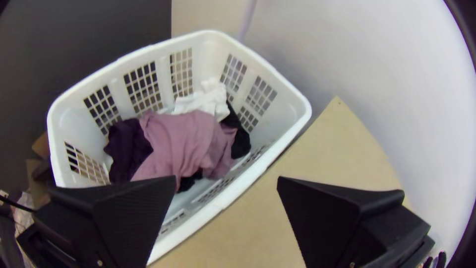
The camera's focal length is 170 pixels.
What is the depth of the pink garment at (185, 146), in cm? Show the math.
Real size ≈ 14.8 cm
Edges: (181, 177), (190, 112)
Size in pixels = √((190 - 181)² + (177 - 112)²) = 66 px
Depth = focal length · real size / size in pixels = 170 · 14.8 / 66 = 38.1 cm
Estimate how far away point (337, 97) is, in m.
0.429
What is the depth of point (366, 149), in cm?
35.5
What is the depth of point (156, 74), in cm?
45.5
